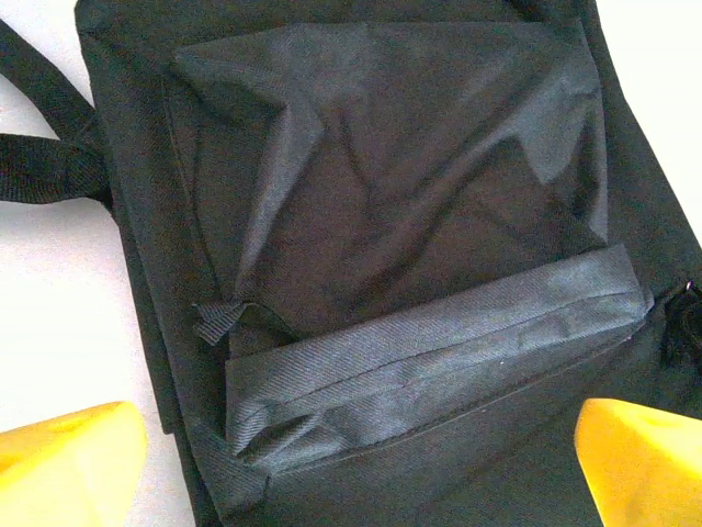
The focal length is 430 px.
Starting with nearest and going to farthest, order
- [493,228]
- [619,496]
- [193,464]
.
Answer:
[619,496] → [193,464] → [493,228]

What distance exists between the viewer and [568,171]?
240 millimetres

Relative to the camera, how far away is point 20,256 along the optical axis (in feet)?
0.688

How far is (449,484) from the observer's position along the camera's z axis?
20.1 cm

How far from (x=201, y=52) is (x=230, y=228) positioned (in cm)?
8.0

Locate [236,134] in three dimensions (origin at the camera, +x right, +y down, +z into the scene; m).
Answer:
(-0.054, -0.060, 0.202)

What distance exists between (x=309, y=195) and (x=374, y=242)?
37 millimetres

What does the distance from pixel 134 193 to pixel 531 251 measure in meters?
0.195

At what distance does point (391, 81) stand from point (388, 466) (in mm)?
185

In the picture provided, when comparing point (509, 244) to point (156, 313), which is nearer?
point (156, 313)

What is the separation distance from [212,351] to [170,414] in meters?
0.034

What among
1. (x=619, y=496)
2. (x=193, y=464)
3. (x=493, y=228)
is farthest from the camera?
(x=493, y=228)

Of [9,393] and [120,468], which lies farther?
[9,393]

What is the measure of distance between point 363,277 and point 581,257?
101mm

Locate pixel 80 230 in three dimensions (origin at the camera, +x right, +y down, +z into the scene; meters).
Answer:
(-0.140, -0.017, 0.221)

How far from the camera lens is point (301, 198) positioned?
197 millimetres

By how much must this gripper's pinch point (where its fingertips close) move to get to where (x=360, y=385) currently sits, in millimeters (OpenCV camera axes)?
(2, 15, 82)

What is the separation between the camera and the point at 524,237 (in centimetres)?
22.5

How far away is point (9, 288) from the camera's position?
8.08 inches

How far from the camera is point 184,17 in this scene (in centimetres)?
21.1

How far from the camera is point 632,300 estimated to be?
0.214 m

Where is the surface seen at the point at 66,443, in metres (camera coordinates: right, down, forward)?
(-0.049, 0.031, 0.073)

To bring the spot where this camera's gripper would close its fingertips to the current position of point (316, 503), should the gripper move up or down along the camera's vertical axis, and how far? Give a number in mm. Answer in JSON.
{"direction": "down", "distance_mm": 69}

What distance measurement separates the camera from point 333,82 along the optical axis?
20.3 centimetres

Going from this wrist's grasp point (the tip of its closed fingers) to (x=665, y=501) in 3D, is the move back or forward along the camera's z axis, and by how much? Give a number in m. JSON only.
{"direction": "back", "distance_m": 0.025}

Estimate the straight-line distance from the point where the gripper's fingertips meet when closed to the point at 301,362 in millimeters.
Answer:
73

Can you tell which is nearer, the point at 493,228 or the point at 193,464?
the point at 193,464
